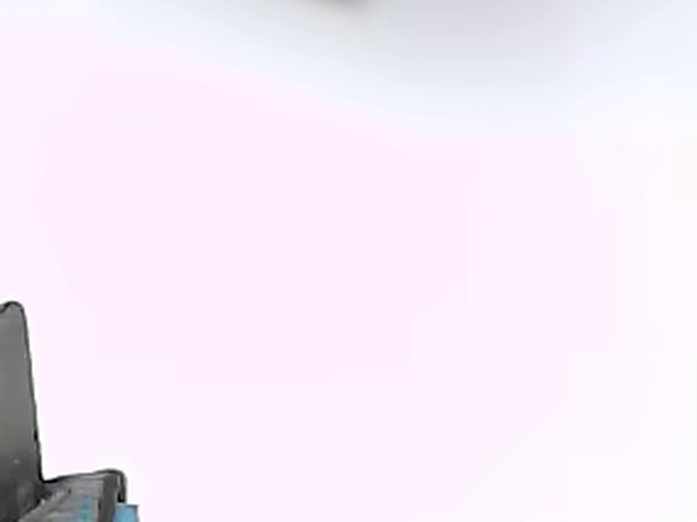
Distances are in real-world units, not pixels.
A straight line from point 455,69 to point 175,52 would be 7 centimeters long.
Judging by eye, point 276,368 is 40 centimeters from the camera.
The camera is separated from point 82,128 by 43 centimeters.
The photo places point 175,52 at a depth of 44 centimeters.
